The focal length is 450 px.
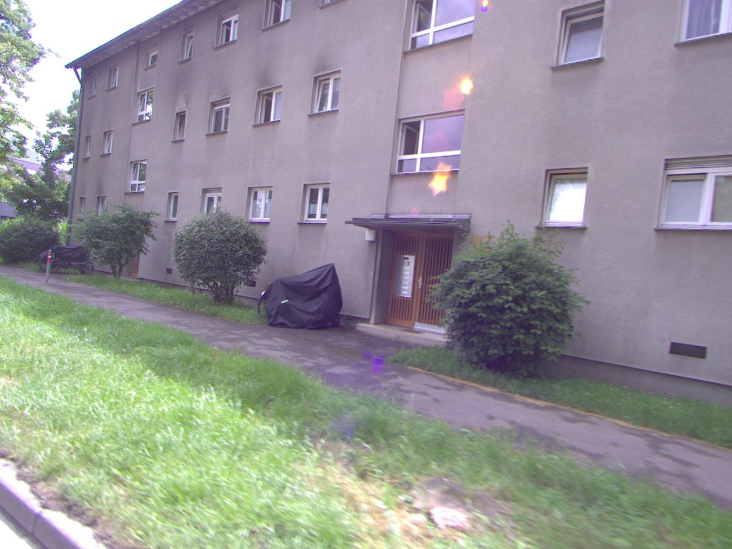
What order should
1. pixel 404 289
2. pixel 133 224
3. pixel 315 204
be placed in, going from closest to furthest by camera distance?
pixel 404 289 < pixel 315 204 < pixel 133 224

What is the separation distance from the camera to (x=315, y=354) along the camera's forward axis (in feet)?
23.3

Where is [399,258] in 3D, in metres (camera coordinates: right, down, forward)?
(0.79, -0.36, 10.55)

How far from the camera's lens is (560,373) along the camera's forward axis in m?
7.57

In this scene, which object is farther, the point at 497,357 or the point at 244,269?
the point at 244,269

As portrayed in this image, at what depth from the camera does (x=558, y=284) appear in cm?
625

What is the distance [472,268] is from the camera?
635cm

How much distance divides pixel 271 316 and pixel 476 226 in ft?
14.7

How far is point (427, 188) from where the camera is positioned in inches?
382

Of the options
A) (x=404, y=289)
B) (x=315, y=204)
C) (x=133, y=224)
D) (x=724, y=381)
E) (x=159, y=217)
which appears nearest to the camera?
(x=724, y=381)

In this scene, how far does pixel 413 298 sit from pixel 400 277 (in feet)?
2.15

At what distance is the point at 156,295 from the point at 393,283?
6.41 m

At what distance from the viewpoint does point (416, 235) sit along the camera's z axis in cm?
1030

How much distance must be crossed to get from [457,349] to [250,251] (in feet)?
19.2

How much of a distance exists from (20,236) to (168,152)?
8.41 m

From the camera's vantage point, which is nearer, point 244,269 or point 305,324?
point 305,324

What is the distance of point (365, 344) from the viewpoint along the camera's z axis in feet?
28.2

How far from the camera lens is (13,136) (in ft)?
73.5

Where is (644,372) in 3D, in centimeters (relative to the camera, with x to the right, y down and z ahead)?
(436, 147, 681)

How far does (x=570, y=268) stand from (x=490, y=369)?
7.55 feet

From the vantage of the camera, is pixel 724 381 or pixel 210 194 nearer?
pixel 724 381

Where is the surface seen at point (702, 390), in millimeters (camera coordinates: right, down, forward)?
(4923, 1631, 6329)

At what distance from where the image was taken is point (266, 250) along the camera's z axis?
42.5 feet
